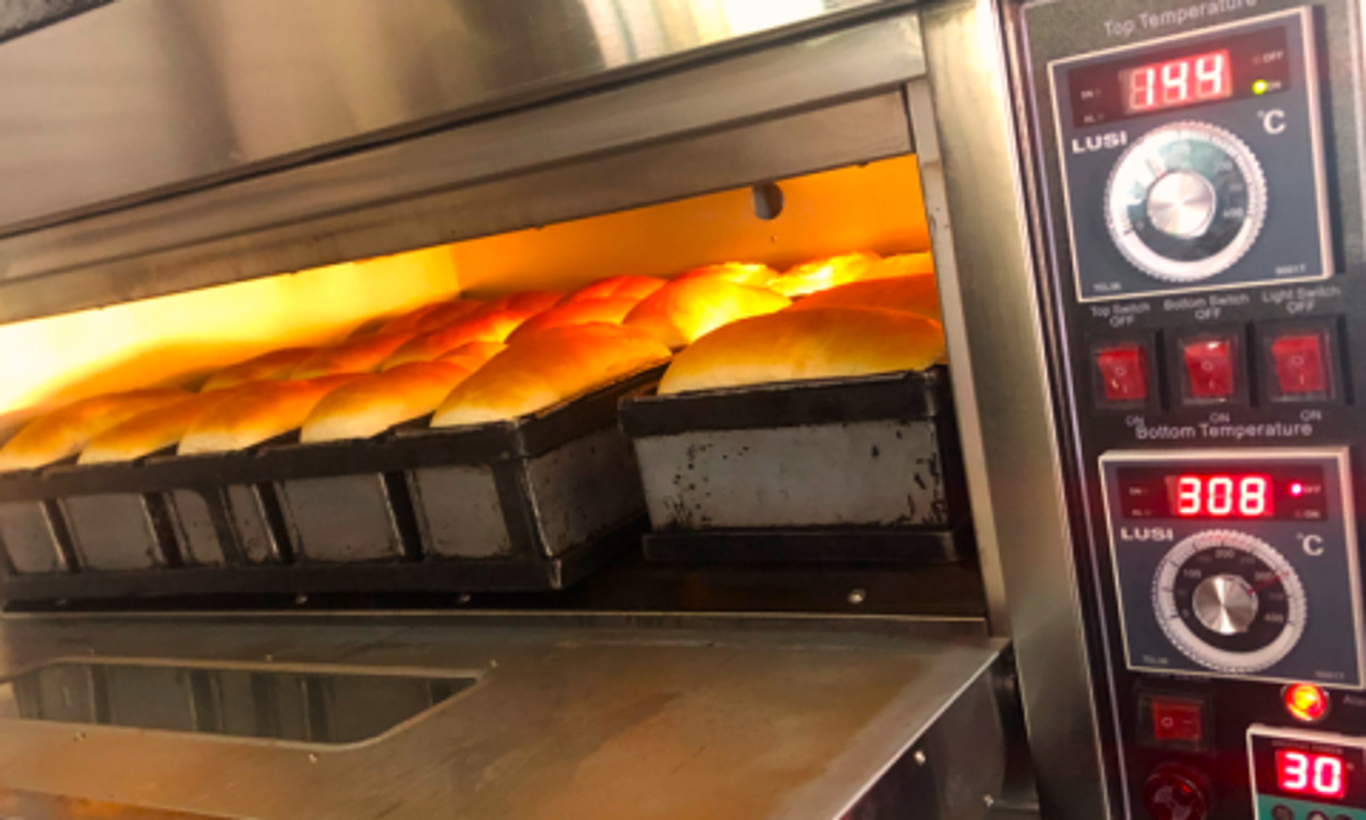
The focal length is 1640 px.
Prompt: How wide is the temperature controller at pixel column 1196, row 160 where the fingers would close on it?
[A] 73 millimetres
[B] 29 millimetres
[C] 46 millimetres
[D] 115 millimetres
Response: [D] 115 millimetres

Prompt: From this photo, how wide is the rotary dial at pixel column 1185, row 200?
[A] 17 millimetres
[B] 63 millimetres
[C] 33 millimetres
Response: [B] 63 millimetres

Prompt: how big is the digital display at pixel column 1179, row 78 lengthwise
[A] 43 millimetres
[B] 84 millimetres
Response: [B] 84 millimetres

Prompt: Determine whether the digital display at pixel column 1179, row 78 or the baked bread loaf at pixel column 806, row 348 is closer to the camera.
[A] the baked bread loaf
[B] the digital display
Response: [B] the digital display

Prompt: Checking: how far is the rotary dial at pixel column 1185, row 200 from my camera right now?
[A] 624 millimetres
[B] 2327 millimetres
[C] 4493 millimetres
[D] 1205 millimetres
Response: [A] 624 millimetres

